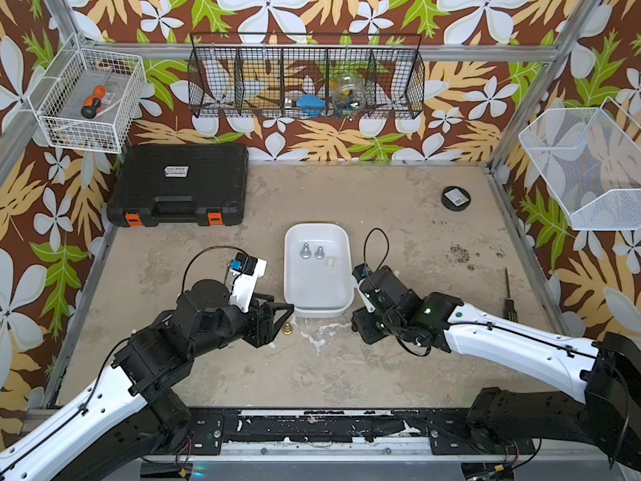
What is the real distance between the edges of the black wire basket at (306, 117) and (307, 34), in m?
0.208
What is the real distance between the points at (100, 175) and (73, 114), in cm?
28.1
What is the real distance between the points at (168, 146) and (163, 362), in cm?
81.9
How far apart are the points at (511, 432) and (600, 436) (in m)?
0.196
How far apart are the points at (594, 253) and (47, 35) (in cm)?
131.9
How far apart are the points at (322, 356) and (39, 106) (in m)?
0.795
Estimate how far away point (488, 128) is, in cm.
117.2
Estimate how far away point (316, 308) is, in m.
0.859
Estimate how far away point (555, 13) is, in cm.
90.0
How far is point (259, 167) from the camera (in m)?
1.234
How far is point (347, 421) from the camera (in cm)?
77.9
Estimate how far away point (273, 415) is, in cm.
78.9
